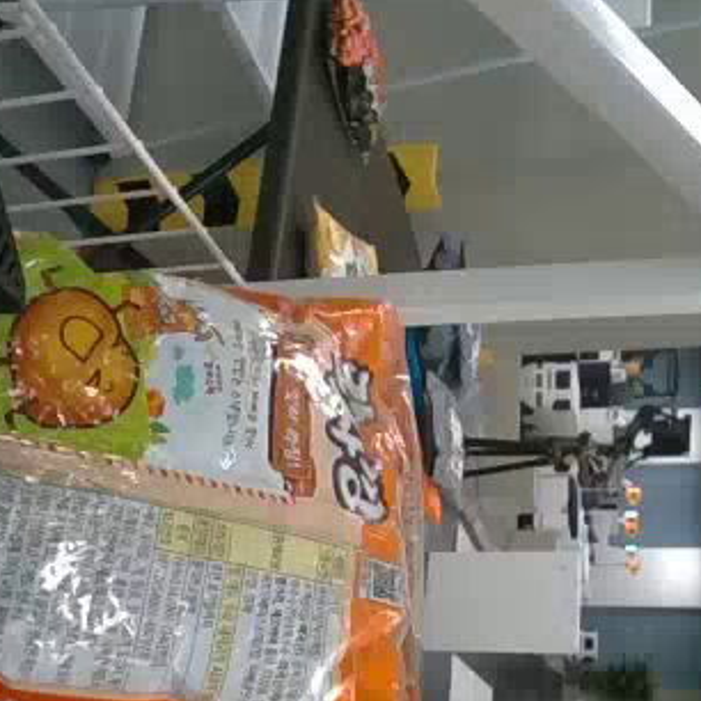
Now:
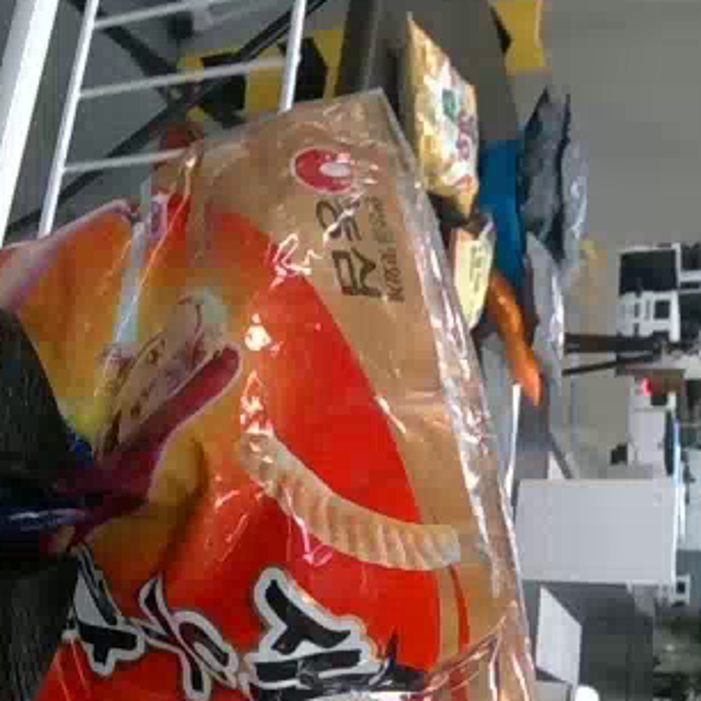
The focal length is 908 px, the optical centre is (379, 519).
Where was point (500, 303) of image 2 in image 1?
hidden
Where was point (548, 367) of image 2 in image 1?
[449, 488]
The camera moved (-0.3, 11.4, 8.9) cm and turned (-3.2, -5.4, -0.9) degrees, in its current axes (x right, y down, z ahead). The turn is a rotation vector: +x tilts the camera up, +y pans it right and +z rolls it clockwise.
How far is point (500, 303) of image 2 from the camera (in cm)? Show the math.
Match in image 1: hidden, so can't triangulate
Estimated depth: about 136.1 cm
